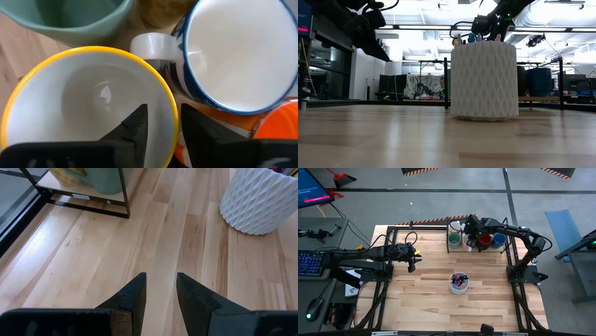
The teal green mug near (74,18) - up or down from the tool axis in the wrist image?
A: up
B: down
A
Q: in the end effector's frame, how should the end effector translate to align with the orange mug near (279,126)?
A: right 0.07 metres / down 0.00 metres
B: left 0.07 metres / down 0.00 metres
A
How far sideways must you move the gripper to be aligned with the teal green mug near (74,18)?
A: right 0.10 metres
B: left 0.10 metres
B
